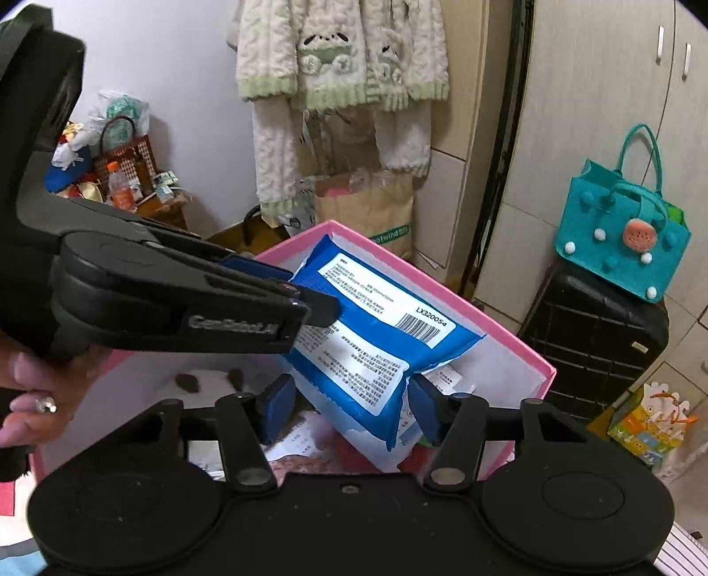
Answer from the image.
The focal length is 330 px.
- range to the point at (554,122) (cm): 58.8
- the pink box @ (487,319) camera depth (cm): 19.3
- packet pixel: (376,341)
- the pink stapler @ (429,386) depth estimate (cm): pink stapler not found
